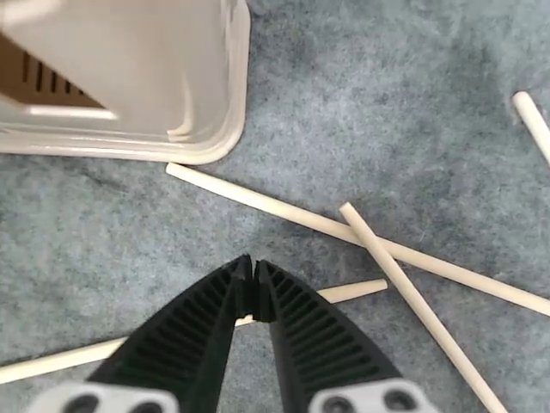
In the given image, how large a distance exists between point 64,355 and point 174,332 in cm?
7.1

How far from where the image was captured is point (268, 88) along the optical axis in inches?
5.85

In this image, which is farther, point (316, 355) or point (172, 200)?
point (172, 200)

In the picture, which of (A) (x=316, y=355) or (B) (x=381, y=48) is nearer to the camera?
(A) (x=316, y=355)

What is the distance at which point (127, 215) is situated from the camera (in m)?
0.143

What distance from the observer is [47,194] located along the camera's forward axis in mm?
142

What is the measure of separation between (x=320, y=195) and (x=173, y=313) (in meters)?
0.073

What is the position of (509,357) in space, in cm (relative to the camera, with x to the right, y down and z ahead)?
(8.9, 5.8, 14.5)

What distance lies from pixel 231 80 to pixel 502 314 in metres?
0.133

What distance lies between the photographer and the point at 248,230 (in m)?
0.144

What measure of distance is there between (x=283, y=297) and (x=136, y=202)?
0.069m

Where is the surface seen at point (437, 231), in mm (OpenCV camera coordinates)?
(63, 11, 148)

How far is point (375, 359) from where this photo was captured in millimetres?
85

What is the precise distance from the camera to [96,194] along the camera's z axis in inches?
5.62

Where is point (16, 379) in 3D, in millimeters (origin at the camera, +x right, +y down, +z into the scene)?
(-89, 63, 137)

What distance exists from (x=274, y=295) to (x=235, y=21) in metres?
0.103

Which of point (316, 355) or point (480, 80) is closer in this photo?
point (316, 355)

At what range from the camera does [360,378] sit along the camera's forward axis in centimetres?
8.1

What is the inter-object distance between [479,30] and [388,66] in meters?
0.039

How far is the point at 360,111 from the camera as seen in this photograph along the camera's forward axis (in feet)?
0.491

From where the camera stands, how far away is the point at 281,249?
0.473ft
